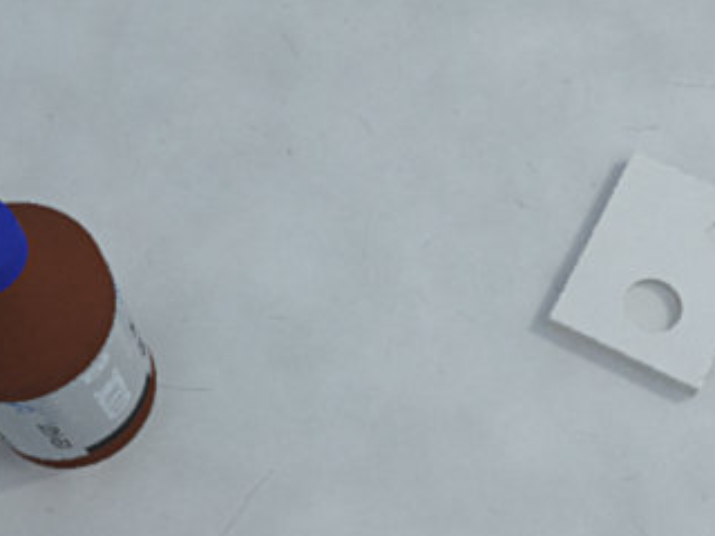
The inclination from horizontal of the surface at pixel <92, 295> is 55 deg.
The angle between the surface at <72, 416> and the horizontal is 90 deg.
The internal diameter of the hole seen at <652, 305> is 2.4cm.
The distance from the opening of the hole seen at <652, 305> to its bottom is 0.6cm.
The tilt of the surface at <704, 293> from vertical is 90 deg.
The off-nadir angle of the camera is 23 deg.
